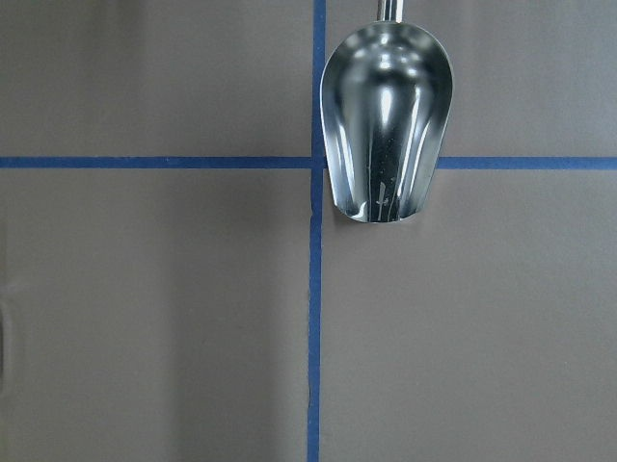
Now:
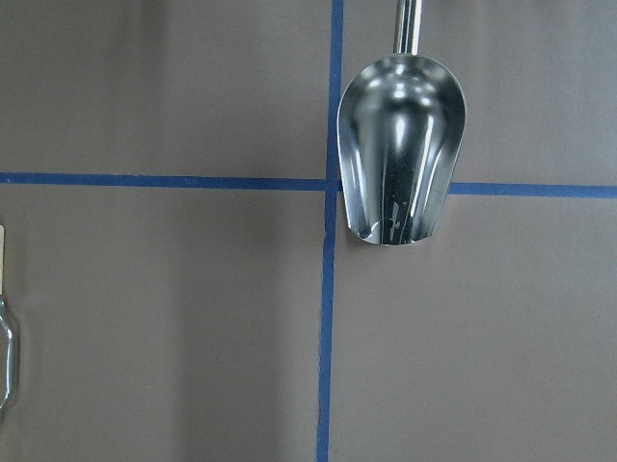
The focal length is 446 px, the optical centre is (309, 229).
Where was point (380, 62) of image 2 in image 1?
[364, 30]
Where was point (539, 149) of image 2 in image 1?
[531, 121]
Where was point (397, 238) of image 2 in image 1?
[385, 215]
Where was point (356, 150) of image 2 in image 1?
[340, 125]
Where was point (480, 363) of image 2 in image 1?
[473, 341]
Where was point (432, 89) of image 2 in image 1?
[418, 58]
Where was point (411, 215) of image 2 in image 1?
[399, 191]
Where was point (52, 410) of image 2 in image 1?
[38, 398]
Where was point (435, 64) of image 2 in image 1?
[420, 32]
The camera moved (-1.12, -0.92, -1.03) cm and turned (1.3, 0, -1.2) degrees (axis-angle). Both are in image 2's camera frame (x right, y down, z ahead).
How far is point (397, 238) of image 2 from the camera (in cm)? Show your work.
Same point in image 1: (385, 215)
Lens distortion: small
Without the rotation = (385, 215) rotated by (-1.3, 0, 1.2) degrees = (385, 227)
Disparity in x = 385 - 397 = -12 px
Pixels from centre = 385 - 309 = 76 px
Depth = (focal length × move right - pixels from centre × move ahead) / disparity = (446 × (-1.12) - 76 × (-1.03)) / (-12) = (-499.52 - (-78.28)) / (-12) = -421.24 / (-12) = 35.1 cm
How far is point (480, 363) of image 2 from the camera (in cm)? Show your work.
Same point in image 1: (473, 341)
Lens distortion: small
Without the rotation = (473, 341) rotated by (-1.3, 0, 1.2) degrees = (471, 355)
Disparity in x = 471 - 480 = -9 px, too small to triangulate
Estimated depth ≈ 36.9 cm
